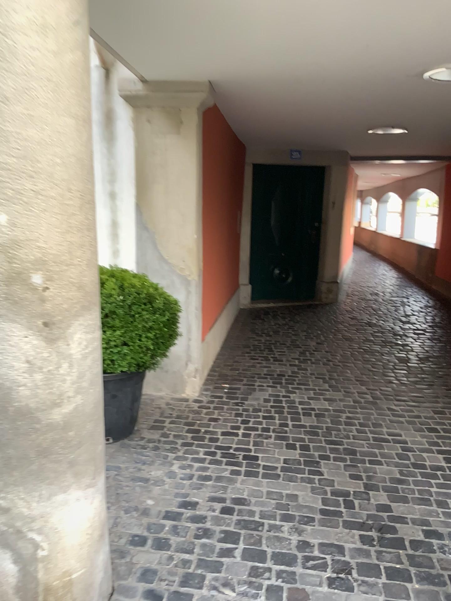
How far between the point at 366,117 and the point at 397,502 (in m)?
3.18

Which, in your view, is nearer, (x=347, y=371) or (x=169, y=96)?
(x=169, y=96)

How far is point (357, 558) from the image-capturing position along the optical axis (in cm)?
205

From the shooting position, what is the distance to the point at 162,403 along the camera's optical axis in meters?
3.53

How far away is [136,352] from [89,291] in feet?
3.74

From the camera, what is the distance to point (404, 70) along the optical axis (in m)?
2.85

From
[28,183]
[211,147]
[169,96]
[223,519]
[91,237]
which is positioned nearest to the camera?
[28,183]

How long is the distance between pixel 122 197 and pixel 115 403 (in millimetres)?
1435

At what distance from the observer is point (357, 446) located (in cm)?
297

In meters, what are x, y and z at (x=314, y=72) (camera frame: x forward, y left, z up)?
(2.89, -0.51, 1.30)

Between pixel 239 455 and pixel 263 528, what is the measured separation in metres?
0.62

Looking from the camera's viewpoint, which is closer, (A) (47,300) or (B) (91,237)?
(A) (47,300)

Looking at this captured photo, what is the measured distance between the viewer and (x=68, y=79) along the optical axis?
4.65ft

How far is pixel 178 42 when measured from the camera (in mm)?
2412

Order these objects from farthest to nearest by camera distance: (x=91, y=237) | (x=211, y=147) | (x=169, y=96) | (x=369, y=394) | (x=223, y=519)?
1. (x=211, y=147)
2. (x=369, y=394)
3. (x=169, y=96)
4. (x=223, y=519)
5. (x=91, y=237)

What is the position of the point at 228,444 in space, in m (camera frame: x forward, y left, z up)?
(2.96, -0.01, -0.85)

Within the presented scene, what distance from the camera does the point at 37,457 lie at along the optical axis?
1544mm

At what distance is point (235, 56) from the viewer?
103 inches

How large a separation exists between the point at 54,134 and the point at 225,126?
12.5 feet

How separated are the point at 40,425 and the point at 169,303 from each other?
154 cm

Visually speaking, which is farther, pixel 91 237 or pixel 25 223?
pixel 91 237

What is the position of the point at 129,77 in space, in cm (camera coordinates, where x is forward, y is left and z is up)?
(317, 61, 139)

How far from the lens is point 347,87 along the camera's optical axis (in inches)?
127
